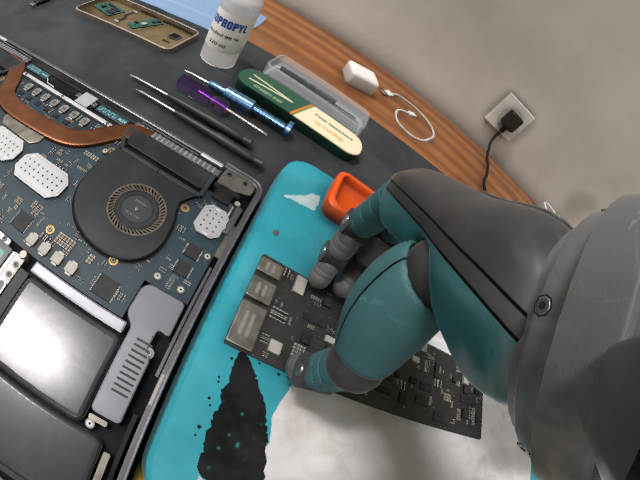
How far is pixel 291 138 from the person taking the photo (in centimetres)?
30.8

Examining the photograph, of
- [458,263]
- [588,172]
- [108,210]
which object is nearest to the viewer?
[458,263]

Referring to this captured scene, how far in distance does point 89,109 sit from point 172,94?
8.5cm

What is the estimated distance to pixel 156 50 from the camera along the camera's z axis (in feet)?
0.91

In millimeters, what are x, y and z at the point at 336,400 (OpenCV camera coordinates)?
(9, 91, 173)

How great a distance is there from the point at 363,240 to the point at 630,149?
0.83 meters

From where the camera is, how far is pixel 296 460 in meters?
0.14

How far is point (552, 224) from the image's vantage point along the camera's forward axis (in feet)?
0.20

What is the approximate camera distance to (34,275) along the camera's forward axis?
125mm

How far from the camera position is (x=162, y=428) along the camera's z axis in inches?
4.76

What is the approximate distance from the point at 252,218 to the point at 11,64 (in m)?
0.25

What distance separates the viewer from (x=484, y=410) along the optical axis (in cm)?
22.8

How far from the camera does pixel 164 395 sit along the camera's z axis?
14.5cm

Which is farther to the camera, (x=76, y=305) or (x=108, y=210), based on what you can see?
(x=108, y=210)

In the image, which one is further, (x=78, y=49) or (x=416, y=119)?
(x=416, y=119)

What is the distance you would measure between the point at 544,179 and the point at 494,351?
0.82 metres

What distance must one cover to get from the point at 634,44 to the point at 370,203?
759 millimetres

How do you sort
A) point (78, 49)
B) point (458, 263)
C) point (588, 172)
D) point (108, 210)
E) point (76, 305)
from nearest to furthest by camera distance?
point (458, 263) < point (76, 305) < point (108, 210) < point (78, 49) < point (588, 172)

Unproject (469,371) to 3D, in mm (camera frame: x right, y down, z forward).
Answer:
(34, 30, 65)

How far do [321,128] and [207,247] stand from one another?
7.37 inches

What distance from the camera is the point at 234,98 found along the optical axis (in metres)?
0.28

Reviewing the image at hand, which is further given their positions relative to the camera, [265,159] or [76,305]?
[265,159]

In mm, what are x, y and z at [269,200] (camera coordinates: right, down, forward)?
(-35, -27, 226)
